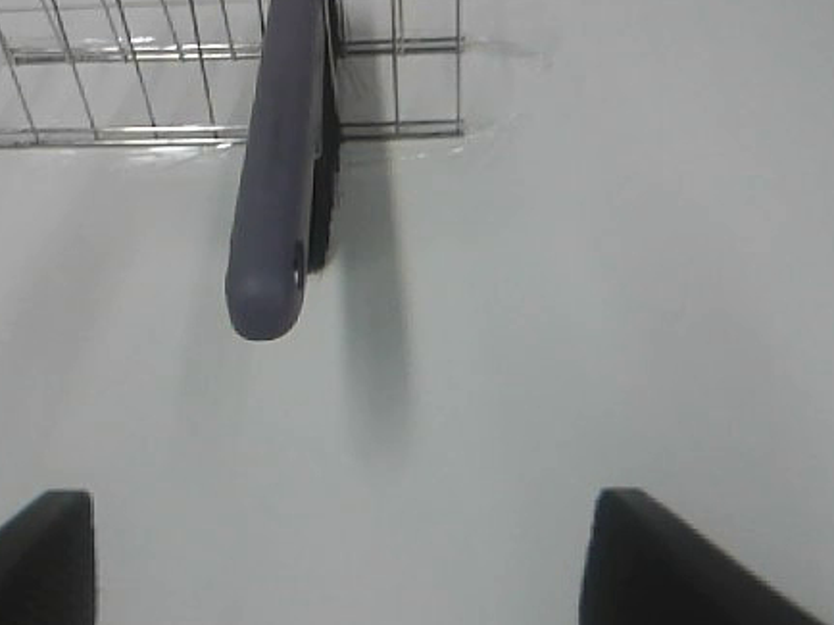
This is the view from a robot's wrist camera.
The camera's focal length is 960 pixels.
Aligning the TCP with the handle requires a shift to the left.
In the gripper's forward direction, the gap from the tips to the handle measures 217 millimeters.
